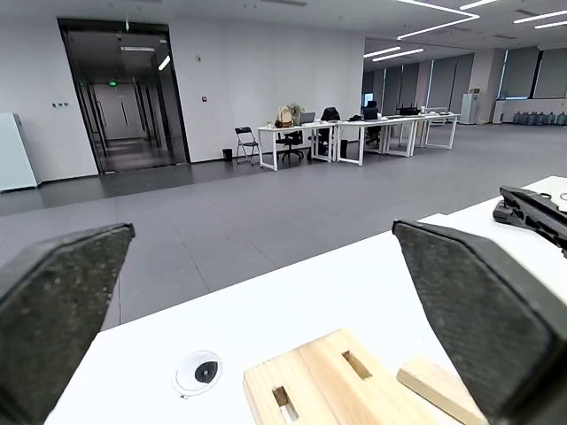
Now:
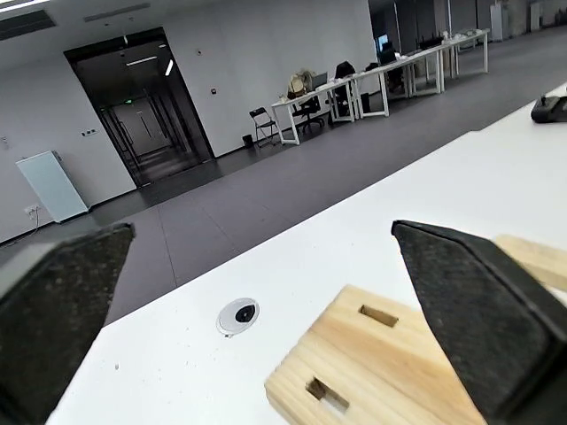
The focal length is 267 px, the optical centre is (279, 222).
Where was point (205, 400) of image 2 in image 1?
out of view
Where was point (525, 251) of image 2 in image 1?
hidden
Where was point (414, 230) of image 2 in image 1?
on the gripper
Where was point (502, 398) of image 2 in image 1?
on the gripper
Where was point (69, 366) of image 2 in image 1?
on the gripper
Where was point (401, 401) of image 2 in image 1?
out of view
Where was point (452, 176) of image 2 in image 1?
hidden
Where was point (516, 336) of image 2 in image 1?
on the gripper
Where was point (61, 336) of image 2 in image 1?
on the gripper
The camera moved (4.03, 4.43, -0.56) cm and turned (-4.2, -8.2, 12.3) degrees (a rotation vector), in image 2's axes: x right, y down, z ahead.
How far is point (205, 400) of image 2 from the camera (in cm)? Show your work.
Same point in image 1: out of view, so can't triangulate
Estimated depth ≈ 24.6 cm
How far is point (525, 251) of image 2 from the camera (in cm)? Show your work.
Same point in image 1: hidden, so can't triangulate
Estimated depth ≈ 24.0 cm
